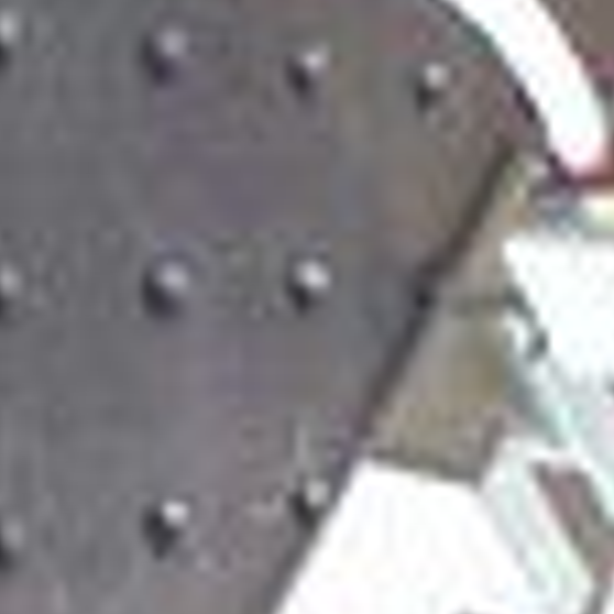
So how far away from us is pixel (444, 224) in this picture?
roughly 19.3 cm
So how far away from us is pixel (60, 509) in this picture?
roughly 15.3 cm
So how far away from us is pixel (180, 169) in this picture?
roughly 16.3 cm
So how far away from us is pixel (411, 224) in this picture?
roughly 18.9 cm
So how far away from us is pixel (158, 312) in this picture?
roughly 16.2 cm
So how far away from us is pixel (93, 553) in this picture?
roughly 15.6 cm
